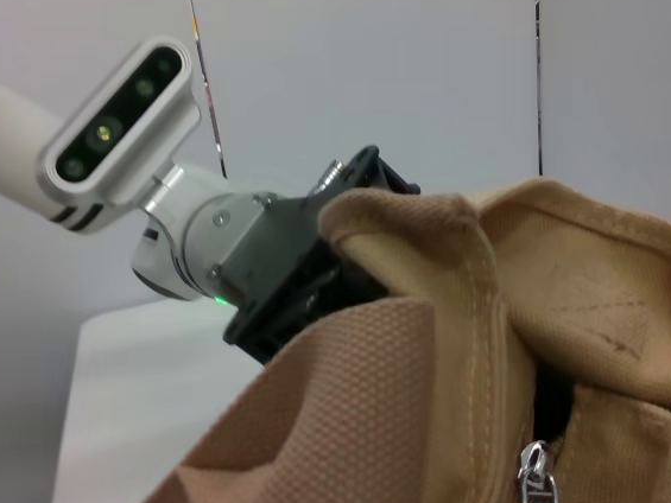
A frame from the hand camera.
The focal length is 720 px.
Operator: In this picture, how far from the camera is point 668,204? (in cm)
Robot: 74.3
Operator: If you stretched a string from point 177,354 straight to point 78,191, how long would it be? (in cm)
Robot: 43.4
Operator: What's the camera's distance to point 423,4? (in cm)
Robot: 82.4
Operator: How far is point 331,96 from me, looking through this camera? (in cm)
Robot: 83.1
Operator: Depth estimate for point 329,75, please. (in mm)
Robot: 823
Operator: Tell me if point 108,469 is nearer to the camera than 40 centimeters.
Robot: No
